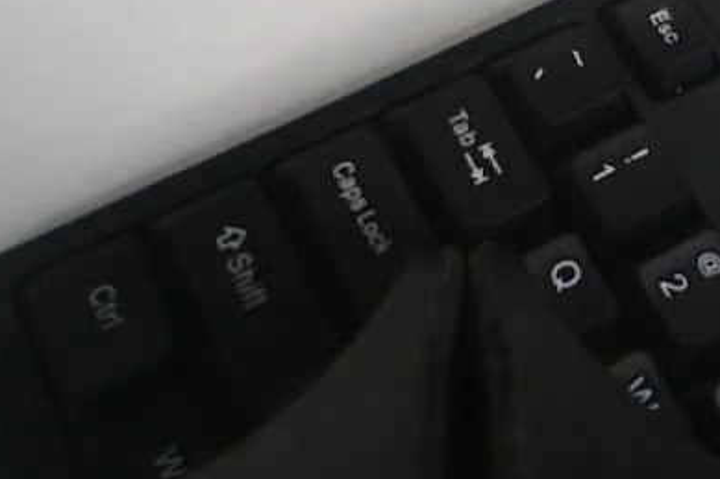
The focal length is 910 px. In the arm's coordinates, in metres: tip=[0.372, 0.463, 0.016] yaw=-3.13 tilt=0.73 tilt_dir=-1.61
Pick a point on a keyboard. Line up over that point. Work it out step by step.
Keyboard: at (635, 132)
Spot straight below the gripper: (450, 377)
Offset right in the image: about 0.026 m
Offset up in the image: about 0.035 m
Image right, in the arm's axes = (cos(yaw), sin(yaw)) = (cos(-3.13), sin(-3.13)) = (-1.000, -0.012)
Image up, in the arm's axes = (-sin(yaw), cos(yaw)) = (0.012, -1.000)
Move = offset right * image right + offset up * image up = 0.026 * (-1.000, -0.012) + 0.035 * (0.012, -1.000) = (-0.026, -0.035) m
Goal = tip + move = (0.372, 0.463) + (-0.026, -0.035) = (0.346, 0.428) m
Distance to move = sqrt((-0.026)^2 + (-0.035)^2) = 0.044 m
Lined up before the move (within 0.02 m)? 0.044 >= 0.02, so no
